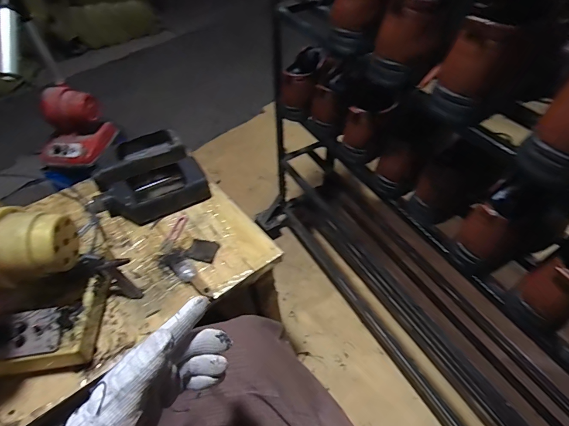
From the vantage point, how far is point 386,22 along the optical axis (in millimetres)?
515

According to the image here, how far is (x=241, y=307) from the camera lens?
761 millimetres

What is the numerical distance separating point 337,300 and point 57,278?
83.3 cm

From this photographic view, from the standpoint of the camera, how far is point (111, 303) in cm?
64.0

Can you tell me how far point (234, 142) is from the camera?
5.571 feet

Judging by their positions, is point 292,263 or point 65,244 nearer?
point 65,244

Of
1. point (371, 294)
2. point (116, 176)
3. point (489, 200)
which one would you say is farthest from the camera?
point (371, 294)

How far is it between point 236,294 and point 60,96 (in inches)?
31.98

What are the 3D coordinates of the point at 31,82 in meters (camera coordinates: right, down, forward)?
(-1.518, -0.782, 2.066)

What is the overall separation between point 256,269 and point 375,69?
419 millimetres

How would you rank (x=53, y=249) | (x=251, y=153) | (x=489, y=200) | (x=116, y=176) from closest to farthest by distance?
(x=53, y=249) < (x=489, y=200) < (x=116, y=176) < (x=251, y=153)

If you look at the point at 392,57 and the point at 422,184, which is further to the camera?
the point at 422,184

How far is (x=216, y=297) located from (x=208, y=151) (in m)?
1.174

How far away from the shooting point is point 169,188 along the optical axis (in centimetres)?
84.6

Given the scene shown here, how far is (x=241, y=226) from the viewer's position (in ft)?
2.442

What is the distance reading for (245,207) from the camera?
1491 mm

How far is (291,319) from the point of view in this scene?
1.123 metres

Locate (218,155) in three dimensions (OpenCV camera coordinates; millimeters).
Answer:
(-320, -278, 1668)

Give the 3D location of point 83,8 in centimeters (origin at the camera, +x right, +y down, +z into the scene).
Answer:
(-121.9, -124.5, 208.6)

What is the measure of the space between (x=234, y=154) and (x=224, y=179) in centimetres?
15.8

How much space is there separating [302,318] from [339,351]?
15.3 centimetres

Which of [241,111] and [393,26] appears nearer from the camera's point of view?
[393,26]

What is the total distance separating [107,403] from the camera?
0.922 feet
